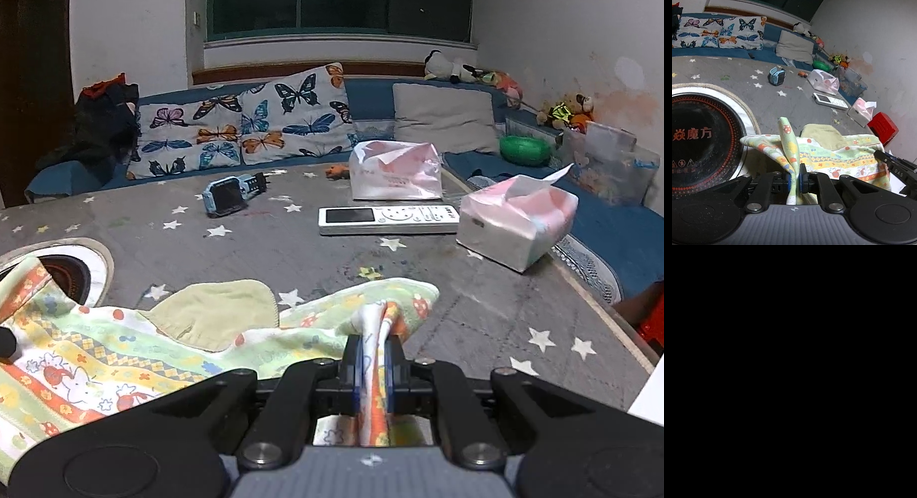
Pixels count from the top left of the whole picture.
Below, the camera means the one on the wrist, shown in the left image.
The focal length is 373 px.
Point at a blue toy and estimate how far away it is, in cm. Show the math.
Position in the image: (229, 197)
Endpoints: (230, 175), (240, 210)
Size in the image = √((240 − 230)² + (210 − 175)²) = 36 px
True size ≈ 4.4 cm
Depth = focal length × true size ÷ size in the image = 373 × 4.4 ÷ 36 = 45.6 cm
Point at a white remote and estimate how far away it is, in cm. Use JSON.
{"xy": [387, 217], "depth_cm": 40.4}
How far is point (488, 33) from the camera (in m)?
2.436
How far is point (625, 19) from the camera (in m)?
1.218
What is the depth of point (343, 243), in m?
0.383
